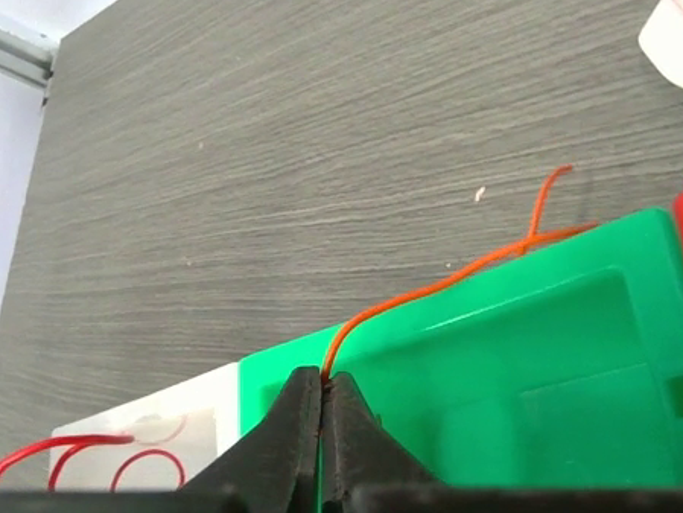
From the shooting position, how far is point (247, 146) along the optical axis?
35.9 centimetres

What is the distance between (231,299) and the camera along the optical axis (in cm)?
33.3

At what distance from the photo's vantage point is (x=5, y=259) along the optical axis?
65.9 cm

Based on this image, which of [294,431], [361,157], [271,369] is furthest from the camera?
[361,157]

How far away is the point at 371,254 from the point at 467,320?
5.17 inches

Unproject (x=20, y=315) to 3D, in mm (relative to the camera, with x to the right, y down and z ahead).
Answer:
(-259, 48, 524)

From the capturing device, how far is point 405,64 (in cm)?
29.1

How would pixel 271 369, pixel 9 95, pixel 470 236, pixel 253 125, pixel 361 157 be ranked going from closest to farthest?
pixel 271 369 → pixel 470 236 → pixel 361 157 → pixel 253 125 → pixel 9 95

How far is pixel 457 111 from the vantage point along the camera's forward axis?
0.264 meters

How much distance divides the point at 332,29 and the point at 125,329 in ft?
0.700

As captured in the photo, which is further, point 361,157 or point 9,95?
point 9,95

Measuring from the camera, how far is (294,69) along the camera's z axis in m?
0.347

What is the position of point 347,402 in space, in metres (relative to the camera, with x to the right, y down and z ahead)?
(0.001, 0.026, 0.116)

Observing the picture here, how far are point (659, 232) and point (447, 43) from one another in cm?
17.5

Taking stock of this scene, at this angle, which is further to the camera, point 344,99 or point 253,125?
point 253,125

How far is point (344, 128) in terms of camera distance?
30.8 centimetres

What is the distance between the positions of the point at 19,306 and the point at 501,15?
444 millimetres

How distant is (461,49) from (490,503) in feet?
0.850

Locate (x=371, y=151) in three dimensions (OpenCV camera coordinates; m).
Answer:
(0.013, -0.045, 0.291)

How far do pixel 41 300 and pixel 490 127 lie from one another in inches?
15.34

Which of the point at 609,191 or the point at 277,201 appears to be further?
the point at 277,201

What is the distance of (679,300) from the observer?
117 mm

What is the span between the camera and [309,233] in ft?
1.000
